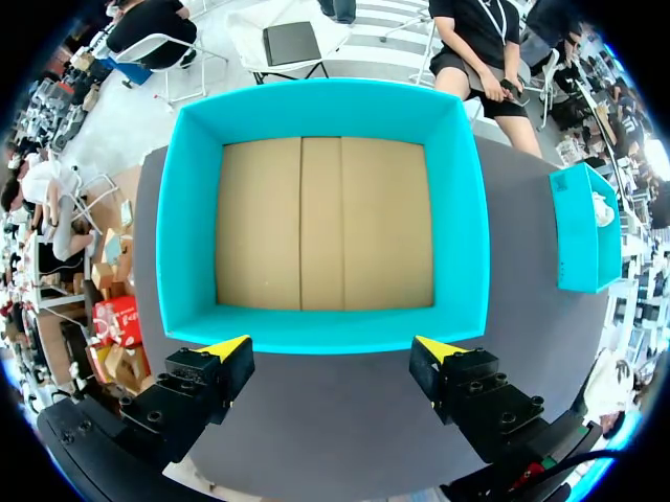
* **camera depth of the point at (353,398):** 34 cm
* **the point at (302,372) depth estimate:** 34 cm
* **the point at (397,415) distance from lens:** 34 cm
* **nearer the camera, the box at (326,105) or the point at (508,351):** the box at (326,105)
